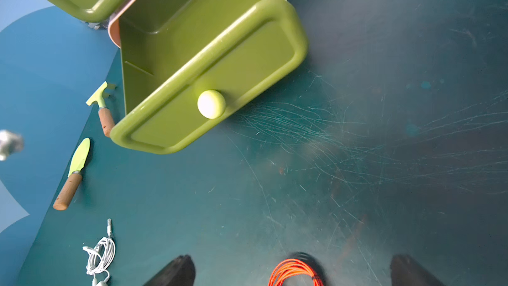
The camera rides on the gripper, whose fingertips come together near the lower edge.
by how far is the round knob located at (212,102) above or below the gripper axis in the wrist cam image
up by 4 centimetres
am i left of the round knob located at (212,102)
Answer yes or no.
no
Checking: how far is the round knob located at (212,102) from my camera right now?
19 centimetres
